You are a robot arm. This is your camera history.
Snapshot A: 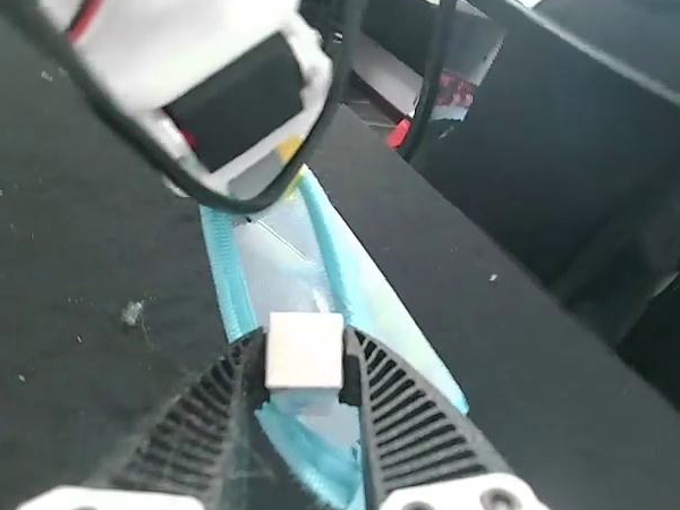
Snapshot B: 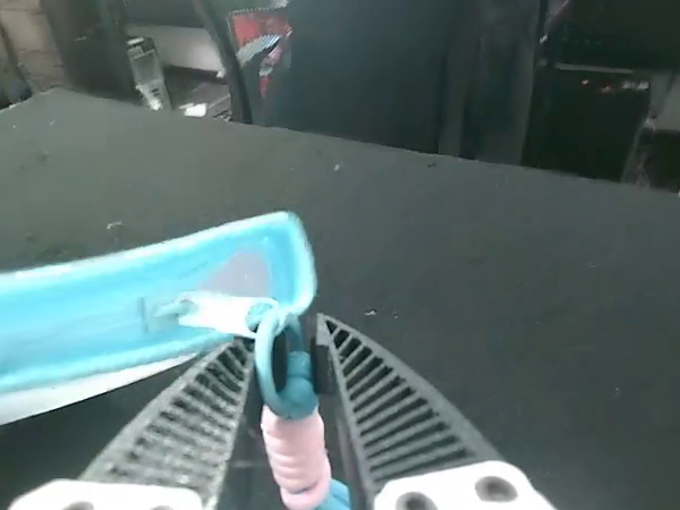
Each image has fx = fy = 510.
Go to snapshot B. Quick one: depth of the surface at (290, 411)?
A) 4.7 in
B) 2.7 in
A) 4.7 in

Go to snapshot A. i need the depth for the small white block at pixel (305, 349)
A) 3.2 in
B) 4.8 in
B) 4.8 in

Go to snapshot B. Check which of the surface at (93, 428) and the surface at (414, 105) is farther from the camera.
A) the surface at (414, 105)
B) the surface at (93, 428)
A) the surface at (414, 105)

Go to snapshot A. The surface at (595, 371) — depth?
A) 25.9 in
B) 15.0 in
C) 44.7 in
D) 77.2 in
B) 15.0 in

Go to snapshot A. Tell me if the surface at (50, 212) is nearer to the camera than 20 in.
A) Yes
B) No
A) Yes

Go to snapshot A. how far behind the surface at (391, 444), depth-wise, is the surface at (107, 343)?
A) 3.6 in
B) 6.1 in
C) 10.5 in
B) 6.1 in

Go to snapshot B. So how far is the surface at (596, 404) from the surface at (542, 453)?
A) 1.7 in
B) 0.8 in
A) 1.7 in

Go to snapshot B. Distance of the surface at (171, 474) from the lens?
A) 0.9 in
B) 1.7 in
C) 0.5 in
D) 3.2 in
D) 3.2 in

